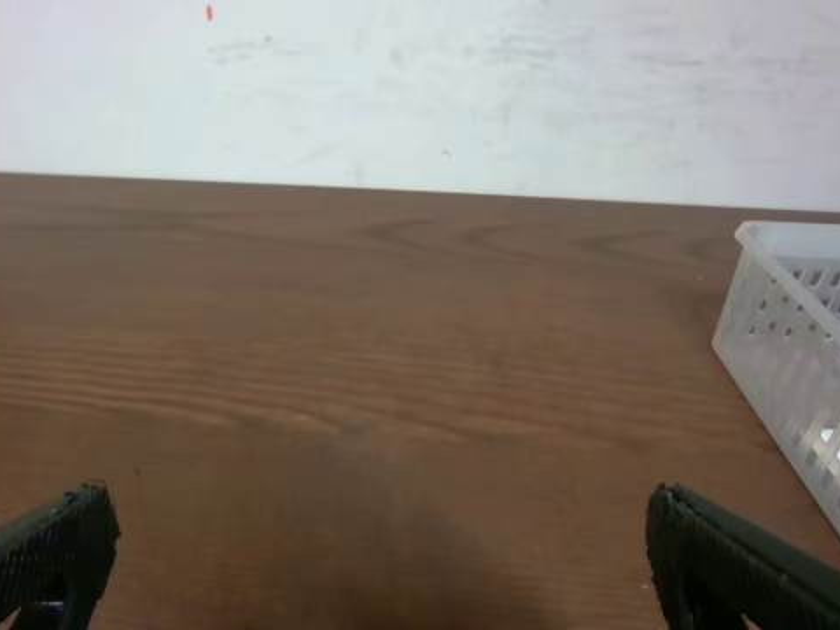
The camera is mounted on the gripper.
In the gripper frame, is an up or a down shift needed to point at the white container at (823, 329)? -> Down
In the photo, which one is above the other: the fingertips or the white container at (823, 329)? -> The white container at (823, 329)
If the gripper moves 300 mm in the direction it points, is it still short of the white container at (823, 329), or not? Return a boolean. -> False
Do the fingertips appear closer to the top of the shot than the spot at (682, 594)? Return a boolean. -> True
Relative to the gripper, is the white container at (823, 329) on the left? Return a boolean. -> False
